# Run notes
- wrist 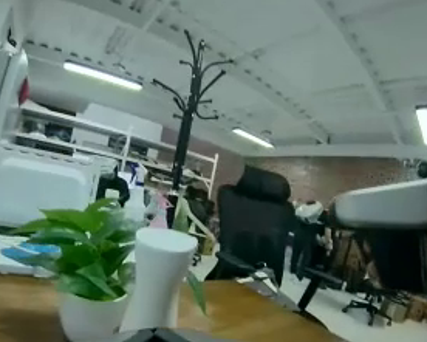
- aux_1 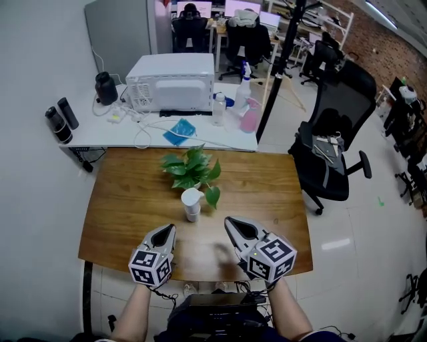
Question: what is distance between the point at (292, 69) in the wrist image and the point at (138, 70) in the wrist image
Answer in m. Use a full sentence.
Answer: A string stretched from the point at (292, 69) in the wrist image to the point at (138, 70) in the wrist image would measure 2.23 m.

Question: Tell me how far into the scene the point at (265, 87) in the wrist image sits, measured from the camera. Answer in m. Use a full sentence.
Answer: The point at (265, 87) in the wrist image has a depth from the camera of 3.50 m.

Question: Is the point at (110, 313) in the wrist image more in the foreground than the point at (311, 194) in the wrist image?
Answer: yep

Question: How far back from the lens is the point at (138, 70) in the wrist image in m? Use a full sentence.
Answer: The z-distance from the camera to the point at (138, 70) in the wrist image is 3.48 m.

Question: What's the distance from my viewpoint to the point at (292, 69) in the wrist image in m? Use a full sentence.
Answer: Looking through the camera, the point at (292, 69) in the wrist image is about 3.00 m away.

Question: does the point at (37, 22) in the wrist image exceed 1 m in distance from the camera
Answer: yep

